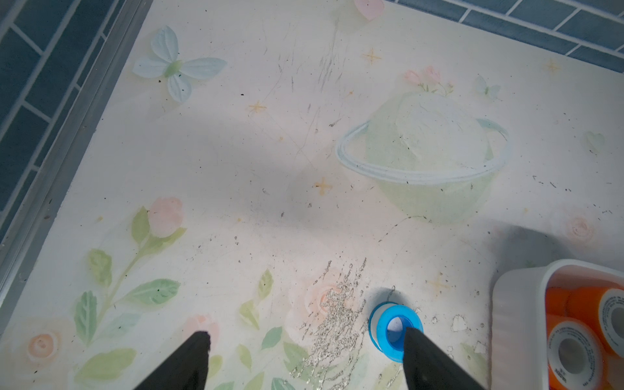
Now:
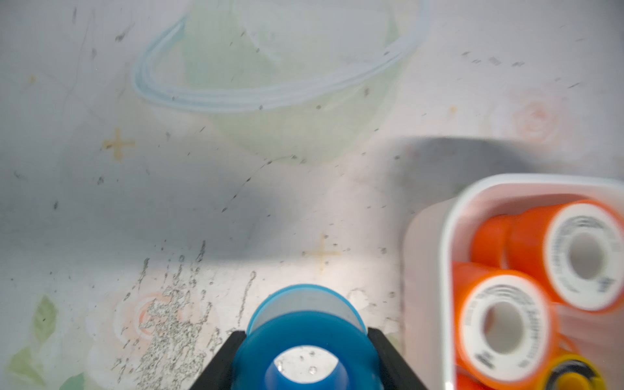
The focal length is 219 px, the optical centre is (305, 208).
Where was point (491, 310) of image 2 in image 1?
[559, 348]
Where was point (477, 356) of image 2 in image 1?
[556, 370]
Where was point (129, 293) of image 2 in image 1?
[316, 281]
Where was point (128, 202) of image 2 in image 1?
[324, 222]
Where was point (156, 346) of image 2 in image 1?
[328, 320]
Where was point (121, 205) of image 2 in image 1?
[320, 223]
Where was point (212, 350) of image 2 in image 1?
[363, 333]
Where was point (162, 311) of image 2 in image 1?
[335, 298]
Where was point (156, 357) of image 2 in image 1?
[327, 328]
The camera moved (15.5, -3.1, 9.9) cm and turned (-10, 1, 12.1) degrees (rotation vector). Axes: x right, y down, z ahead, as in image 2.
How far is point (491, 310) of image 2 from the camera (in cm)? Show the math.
Match in image 1: (559, 348)
Lens distortion: small, but non-square pixels can throw off triangulation
Depth by eye ≈ 15.4 cm
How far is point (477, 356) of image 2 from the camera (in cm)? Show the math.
Match in image 1: (556, 370)
Lens distortion: small, but non-square pixels can throw off triangulation
Depth by eye ≈ 13.3 cm
